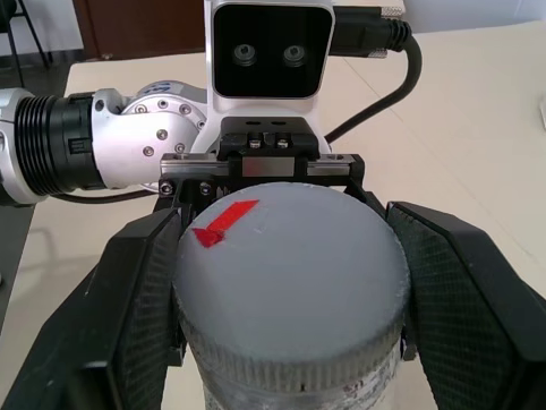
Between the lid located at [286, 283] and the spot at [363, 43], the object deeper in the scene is the spot at [363, 43].
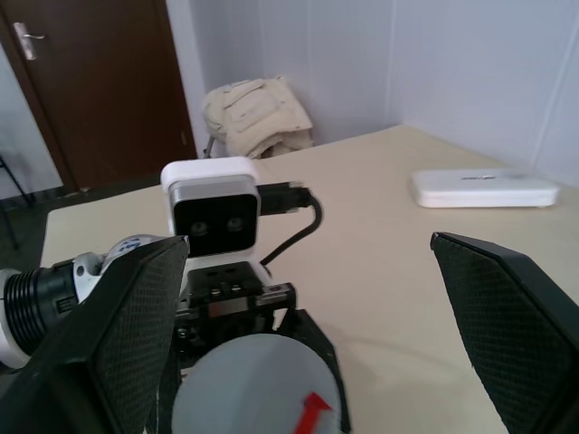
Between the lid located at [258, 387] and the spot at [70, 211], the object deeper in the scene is the spot at [70, 211].
